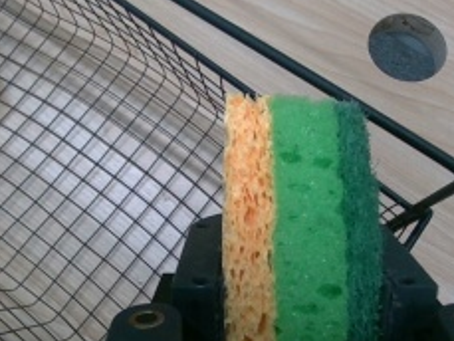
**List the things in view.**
sponge, black gripper, wire basket, wood-look surface, round grey spot

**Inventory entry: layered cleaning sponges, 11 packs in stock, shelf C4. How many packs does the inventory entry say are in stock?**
11 packs

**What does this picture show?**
A black gripper holds an orange and green layered sponge over a dark wire basket on a pale wood-look surface.

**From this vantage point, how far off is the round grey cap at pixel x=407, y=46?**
273 millimeters.

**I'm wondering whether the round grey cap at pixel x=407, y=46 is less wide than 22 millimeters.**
No.

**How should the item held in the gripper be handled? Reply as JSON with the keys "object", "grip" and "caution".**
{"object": "layered sponge", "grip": "hold it by its sides with light, even pressure", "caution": "it is soft and will squash if squeezed hard"}

